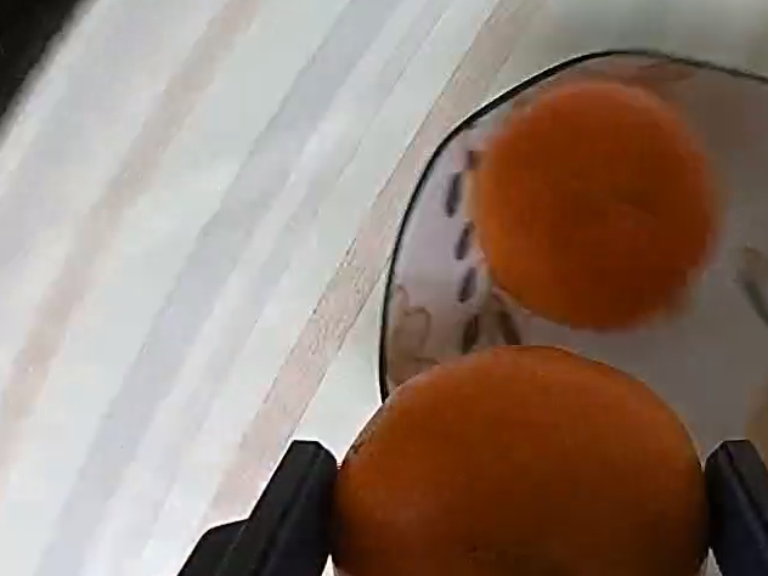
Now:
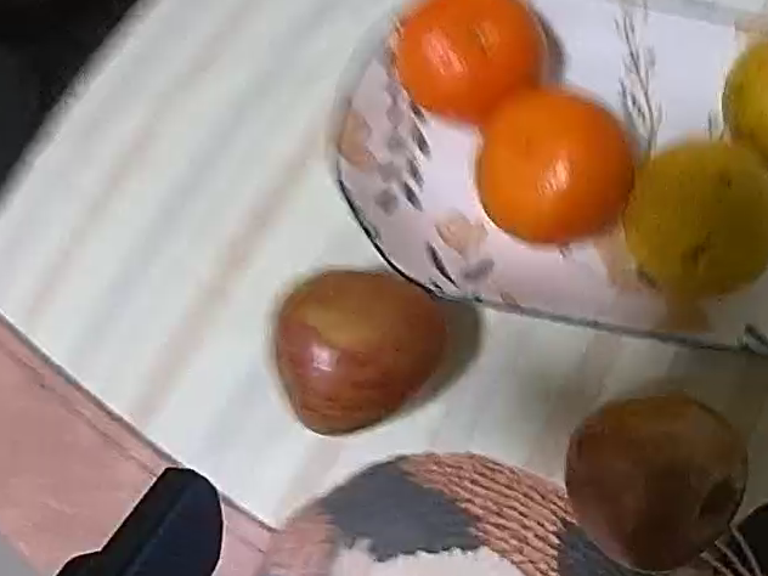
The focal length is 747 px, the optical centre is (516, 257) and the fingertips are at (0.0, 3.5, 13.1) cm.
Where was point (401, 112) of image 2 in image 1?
[480, 297]
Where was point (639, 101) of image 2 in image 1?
out of view
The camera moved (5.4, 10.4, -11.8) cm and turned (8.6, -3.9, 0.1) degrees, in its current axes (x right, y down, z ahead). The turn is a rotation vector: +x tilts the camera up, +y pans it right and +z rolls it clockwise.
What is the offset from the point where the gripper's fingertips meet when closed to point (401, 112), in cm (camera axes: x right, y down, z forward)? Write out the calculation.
Match in image 1: (480, 297)
Lens distortion: small
Corrected for the turn = (480, 297) rotated by (-8.6, 3.9, -0.1) degrees = (531, 411)
Shift in y = 411 − 112 = 299 px
Pixels from centre = 411 − 257 = 154 px
Depth = (focal length × move down − pixels from centre × move ahead) / shift = (747 × 10.4 − 154 × (-11.8)) / 299 = (7768.8 − (-1817.2)) / 299 = 9586 / 299 = 32.1 cm
Right of the camera ≈ -5.1 cm
Down from the camera ≈ -6.4 cm
Offset = (right, down, depth) − fingertips = (-5.1, -6.4, 32.1) − (0.0, 3.5, 13.1) = (-5.1, -9.9, 19.0) cm
Would the fingertips close on that exact spot? no
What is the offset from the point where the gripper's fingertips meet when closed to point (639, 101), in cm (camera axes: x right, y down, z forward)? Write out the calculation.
Match in image 1: out of view, so can't triangulate
Estimated depth ≈ 33.4 cm
Right of the camera ≈ 5.6 cm
Down from the camera ≈ -7.1 cm
Offset = (right, down, depth) − fingertips = (5.6, -7.1, 33.4) − (0.0, 3.5, 13.1) = (5.6, -10.6, 20.3) cm
Would the fingertips close on that exact spot? no
